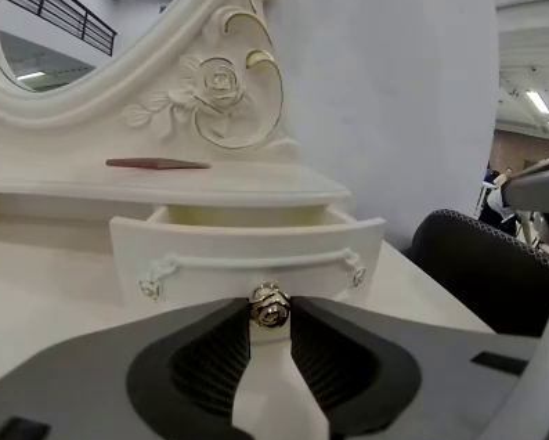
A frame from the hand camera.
Operator: camera to the surface at [411, 103] distance pls
Tell me briefly.
Robot: Somewhere near 34.0 cm.
Operator: From where this photo was taken, how far away is the surface at [416, 111]? Tell me briefly.
Robot: It's about 35.0 cm away.
Operator: Depth to the surface at [280, 116], please. Tell me briefly.
Robot: About 25.8 cm from the camera.
Operator: I'd like to know the distance between the surface at [212, 87] and the surface at [411, 103]. Tell me briefly.
Robot: Straight line: 38.6 cm.
